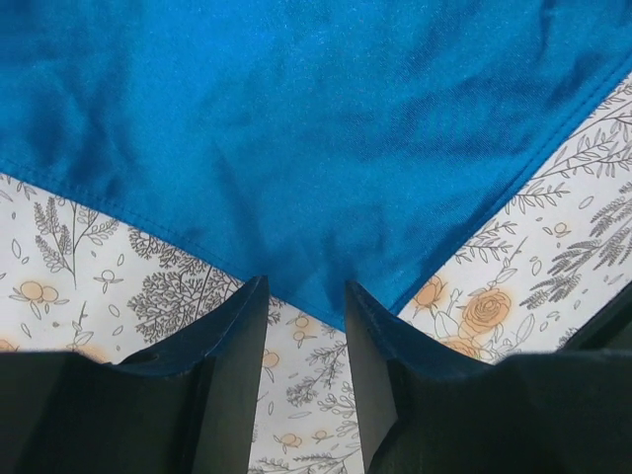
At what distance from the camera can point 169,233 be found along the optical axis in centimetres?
17.2

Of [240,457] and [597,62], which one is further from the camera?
[597,62]

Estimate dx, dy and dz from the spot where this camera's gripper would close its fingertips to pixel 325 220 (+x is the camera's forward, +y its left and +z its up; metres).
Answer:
(0.028, -0.009, 0.027)

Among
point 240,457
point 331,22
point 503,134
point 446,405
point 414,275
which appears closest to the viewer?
point 446,405

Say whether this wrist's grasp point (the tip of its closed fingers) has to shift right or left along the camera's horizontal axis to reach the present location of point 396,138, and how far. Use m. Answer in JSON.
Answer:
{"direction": "right", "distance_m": 0.039}

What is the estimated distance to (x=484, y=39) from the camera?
0.497 ft

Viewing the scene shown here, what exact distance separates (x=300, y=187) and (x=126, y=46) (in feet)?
0.28

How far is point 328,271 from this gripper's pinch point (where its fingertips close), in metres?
0.04

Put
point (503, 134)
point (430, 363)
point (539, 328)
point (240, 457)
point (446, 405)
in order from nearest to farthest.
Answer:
point (446, 405)
point (430, 363)
point (240, 457)
point (503, 134)
point (539, 328)

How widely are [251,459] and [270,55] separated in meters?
0.23

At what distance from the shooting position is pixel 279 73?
0.15 metres

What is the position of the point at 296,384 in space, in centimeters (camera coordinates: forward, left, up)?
(22.1, 0.7, -8.3)

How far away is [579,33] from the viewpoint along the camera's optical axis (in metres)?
0.15

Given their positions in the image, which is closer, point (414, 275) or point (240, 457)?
point (240, 457)

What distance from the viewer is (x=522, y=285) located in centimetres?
20.7

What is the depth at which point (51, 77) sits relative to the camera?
14.3 centimetres

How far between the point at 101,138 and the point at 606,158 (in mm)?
225

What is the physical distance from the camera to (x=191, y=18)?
0.458 ft

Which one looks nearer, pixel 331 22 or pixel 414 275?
pixel 331 22

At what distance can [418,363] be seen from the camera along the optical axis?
7.0cm

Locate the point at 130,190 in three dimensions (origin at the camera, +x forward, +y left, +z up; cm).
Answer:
(16.3, 7.5, 2.1)

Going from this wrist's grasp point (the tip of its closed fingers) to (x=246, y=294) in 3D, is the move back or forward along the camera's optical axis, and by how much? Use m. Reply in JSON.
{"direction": "back", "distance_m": 0.029}

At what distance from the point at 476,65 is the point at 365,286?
0.358 ft

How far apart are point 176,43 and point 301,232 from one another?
0.09m

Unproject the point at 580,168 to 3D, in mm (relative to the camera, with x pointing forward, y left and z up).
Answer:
(181, -128, 34)

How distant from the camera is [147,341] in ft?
0.65

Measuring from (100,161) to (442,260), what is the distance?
161 mm
